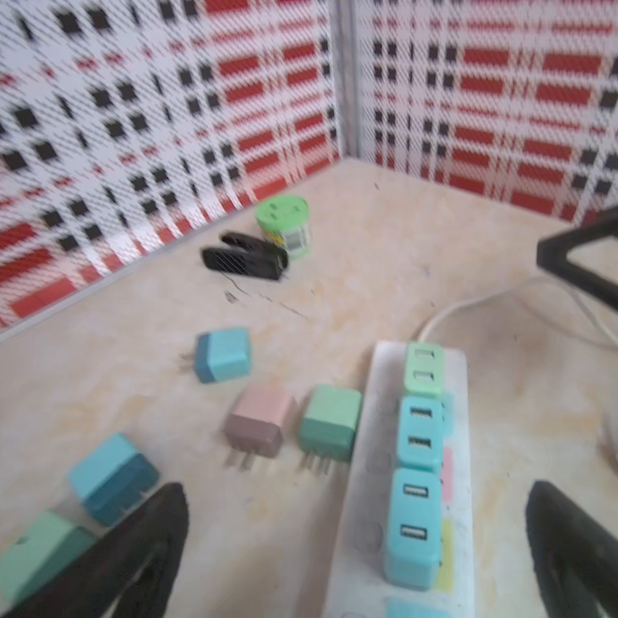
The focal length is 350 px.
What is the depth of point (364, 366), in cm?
32.6
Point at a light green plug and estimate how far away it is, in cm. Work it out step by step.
Pixel: (424, 368)
Opposite edges: (404, 368), (444, 371)
Size in the image = sqrt((444 - 404)**2 + (371 - 368)**2) = 40 px
Real size ~ 2.6 cm
Distance from the camera = focal length * real size / size in the image = 350 * 2.6 / 40 = 22.8 cm
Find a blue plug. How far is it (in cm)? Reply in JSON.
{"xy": [413, 527], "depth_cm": 16.8}
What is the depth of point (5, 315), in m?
0.424
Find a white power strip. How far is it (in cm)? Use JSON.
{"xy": [370, 428], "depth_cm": 25.0}
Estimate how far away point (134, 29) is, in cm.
41.0
